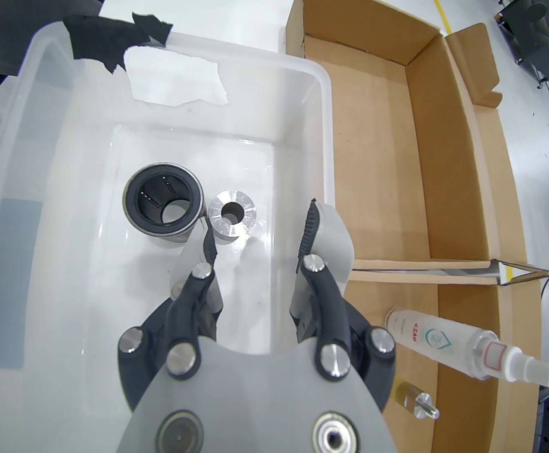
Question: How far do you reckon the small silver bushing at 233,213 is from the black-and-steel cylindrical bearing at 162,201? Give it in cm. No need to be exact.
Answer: It comes to 6 cm.

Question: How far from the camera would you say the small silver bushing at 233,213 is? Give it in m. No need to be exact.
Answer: It's roughly 0.18 m from the lens.

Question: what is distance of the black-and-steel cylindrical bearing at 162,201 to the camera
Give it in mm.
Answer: 181 mm or so.

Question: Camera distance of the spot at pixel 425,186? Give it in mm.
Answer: Depth: 273 mm.

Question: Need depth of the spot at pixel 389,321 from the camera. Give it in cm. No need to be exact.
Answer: It's about 23 cm away.

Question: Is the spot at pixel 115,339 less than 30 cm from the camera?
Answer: yes

